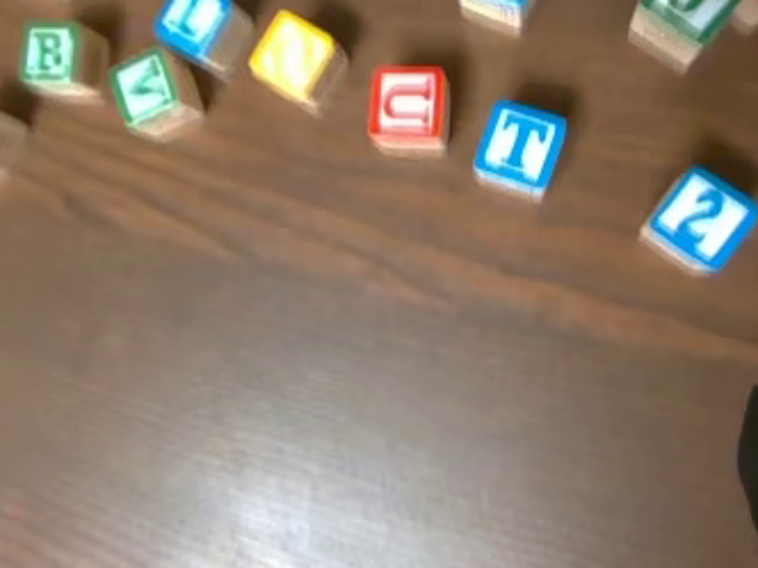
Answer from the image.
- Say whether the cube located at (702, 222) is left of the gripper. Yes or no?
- No.
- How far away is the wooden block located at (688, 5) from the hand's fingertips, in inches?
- Around 10.3 inches to the wooden block located at (688, 5).
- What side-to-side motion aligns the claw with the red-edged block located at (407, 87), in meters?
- Roughly 0.028 meters right.
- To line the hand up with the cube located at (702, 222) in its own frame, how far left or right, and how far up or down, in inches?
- To line the gripper up with the cube located at (702, 222) in its own frame, it should move 5.4 inches right and 2.1 inches down.
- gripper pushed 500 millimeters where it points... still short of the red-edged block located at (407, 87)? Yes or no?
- No.
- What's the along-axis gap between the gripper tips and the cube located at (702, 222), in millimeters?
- 179 millimeters in the pointing direction.
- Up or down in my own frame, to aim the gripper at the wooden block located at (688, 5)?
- In the gripper's frame, pointing straight at the wooden block located at (688, 5) requires the gripper to move up.
